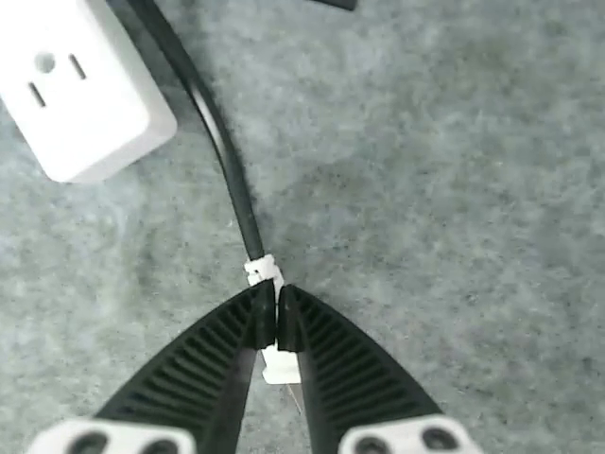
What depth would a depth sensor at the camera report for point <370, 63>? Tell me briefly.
The camera is separated from point <370, 63> by 11.8 cm.
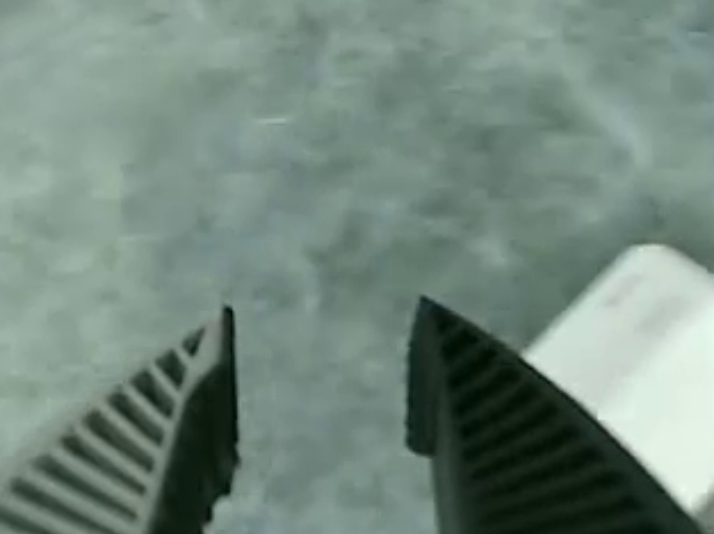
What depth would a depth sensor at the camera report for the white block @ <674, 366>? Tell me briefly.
The camera is separated from the white block @ <674, 366> by 14.7 cm.
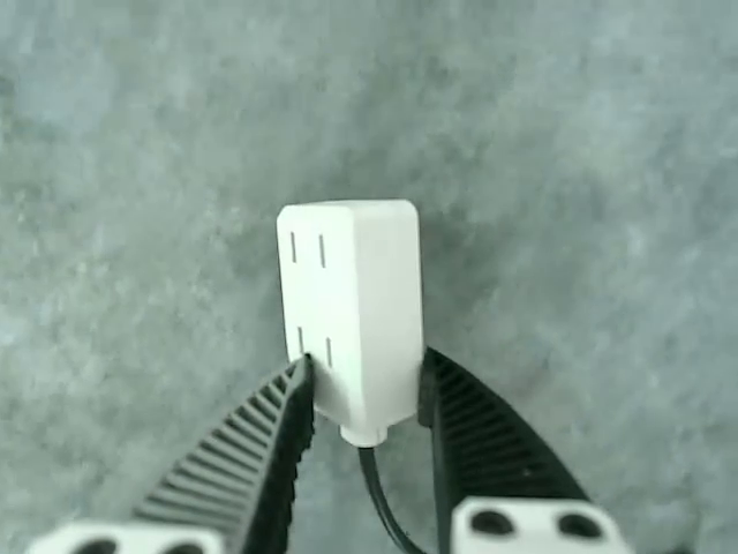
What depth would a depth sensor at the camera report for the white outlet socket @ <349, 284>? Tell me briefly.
The camera is separated from the white outlet socket @ <349, 284> by 10.5 cm.
